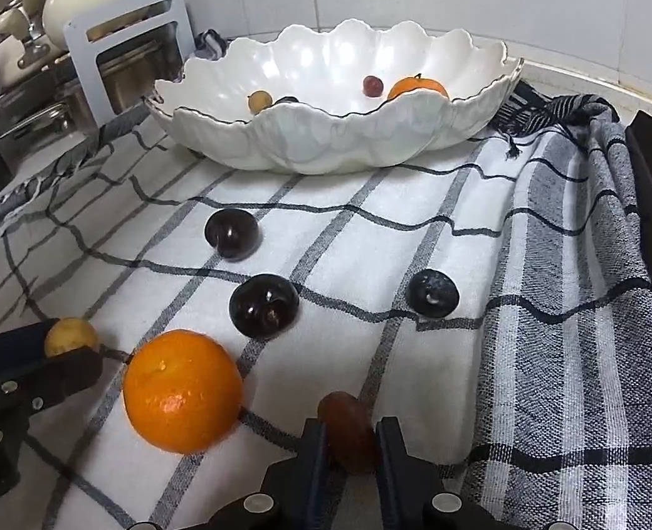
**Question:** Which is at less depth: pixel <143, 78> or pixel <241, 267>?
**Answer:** Pixel <241, 267>.

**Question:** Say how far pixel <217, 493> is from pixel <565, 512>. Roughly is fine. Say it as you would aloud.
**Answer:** Five inches.

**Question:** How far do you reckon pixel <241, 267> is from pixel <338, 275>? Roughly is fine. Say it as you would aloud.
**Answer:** Two inches.

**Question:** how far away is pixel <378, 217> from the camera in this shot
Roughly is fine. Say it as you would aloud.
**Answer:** Eight inches.

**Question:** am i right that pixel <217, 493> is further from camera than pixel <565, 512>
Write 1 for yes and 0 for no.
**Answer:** 1

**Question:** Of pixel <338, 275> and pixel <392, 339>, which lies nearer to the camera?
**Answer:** Pixel <392, 339>.

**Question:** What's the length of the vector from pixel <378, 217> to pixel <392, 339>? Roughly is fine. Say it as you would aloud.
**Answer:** Three inches.

